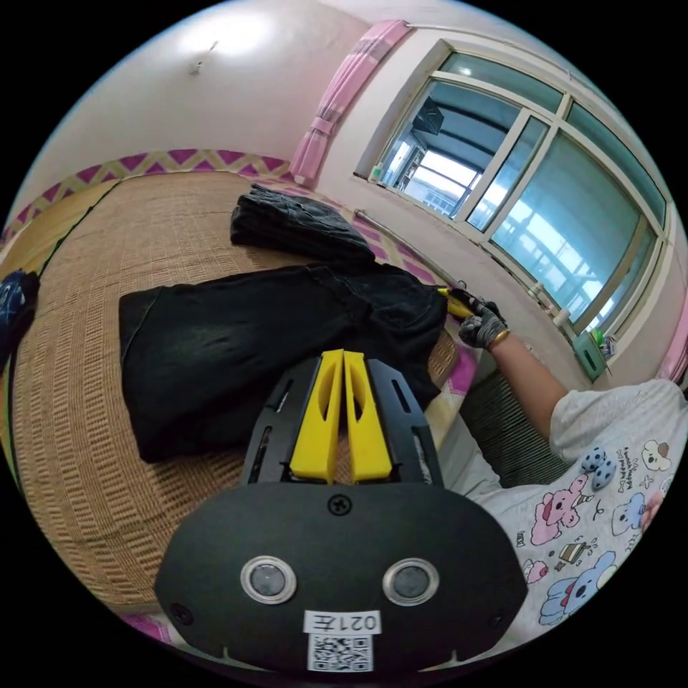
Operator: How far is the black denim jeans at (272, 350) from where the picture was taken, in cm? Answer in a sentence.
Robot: In camera coordinates, the black denim jeans at (272, 350) have a depth of 22.1 cm.
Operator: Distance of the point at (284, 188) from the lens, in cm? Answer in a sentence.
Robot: The point at (284, 188) appears at a camera distance of 111.4 cm.
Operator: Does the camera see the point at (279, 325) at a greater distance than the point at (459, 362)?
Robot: No
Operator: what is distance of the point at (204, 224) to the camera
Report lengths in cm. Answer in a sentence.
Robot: The estimated depth of the point at (204, 224) from the camera is 37.7 cm.
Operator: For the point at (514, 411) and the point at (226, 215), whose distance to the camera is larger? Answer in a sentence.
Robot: Of the point at (514, 411) and the point at (226, 215), the more distant from the viewpoint is the point at (514, 411).
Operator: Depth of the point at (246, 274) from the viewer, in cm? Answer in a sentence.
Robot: As far as I can tell, the point at (246, 274) is 29.7 cm from the camera.
